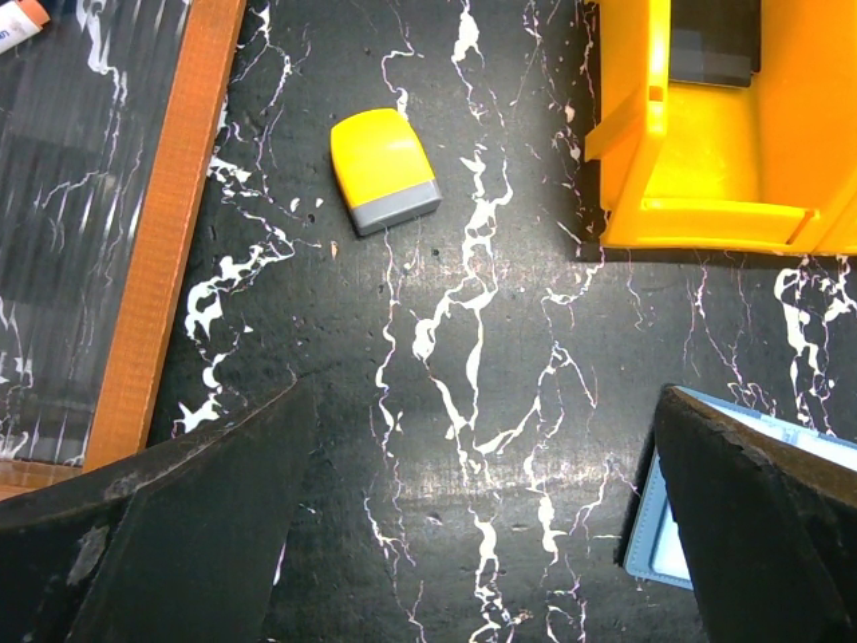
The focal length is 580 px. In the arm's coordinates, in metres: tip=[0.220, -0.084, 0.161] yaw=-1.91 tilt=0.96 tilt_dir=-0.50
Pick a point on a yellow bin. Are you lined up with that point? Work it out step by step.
Yellow bin: at (738, 166)
Where the gripper would land if lowered vertically: (419, 380)
Offset right in the image: about 0.184 m
Offset up in the image: about 0.123 m
Image right, in the arm's axes = (cos(yaw), sin(yaw)) = (cos(-1.91), sin(-1.91)) = (-0.333, -0.943)
Image up, in the arm's axes = (-sin(yaw), cos(yaw)) = (0.943, -0.333)
Move = offset right * image right + offset up * image up = 0.184 * (-0.333, -0.943) + 0.123 * (0.943, -0.333) = (0.055, -0.214) m
Goal = tip + move = (0.220, -0.084) + (0.055, -0.214) = (0.275, -0.298) m
Distance to move = sqrt(0.055^2 + (-0.214)^2) = 0.221 m
Lined up (within 0.02 m)? 0.221 >= 0.02, so no
